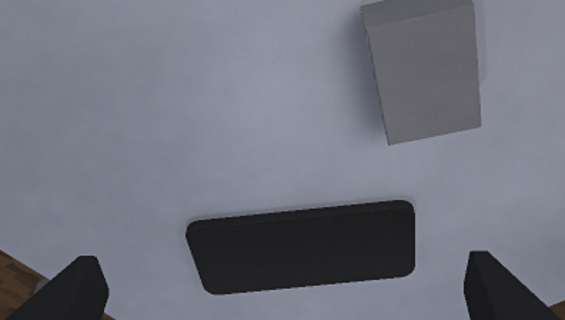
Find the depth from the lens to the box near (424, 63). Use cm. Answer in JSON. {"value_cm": 27.0}
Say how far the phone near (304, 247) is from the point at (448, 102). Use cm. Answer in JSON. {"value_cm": 15.5}
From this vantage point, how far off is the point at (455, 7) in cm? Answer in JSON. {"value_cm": 25.1}
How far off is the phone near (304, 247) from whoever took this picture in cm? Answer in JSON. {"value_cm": 38.9}
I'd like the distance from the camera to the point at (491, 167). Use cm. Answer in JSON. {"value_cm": 35.1}
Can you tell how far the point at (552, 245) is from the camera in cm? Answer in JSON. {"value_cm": 40.1}
